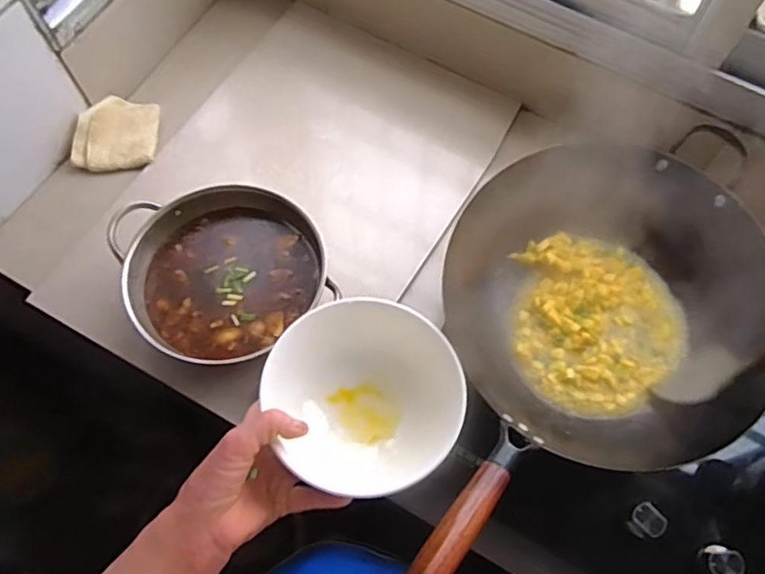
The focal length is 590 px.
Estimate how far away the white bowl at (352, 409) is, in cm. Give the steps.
Edge pixels: (258, 397), (466, 397)
Actual size ≈ 16.6 cm
Size in the image = 466 - 258 = 208 px
Distance = focal length · actual size / size in the image = 590 · 16.6 / 208 = 47.1 cm
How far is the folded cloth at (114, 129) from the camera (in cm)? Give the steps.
Edge pixels: (72, 135), (158, 135)
Actual size ≈ 11.5 cm
Size in the image = 158 - 72 = 86 px
Distance = focal length · actual size / size in the image = 590 · 11.5 / 86 = 78.9 cm
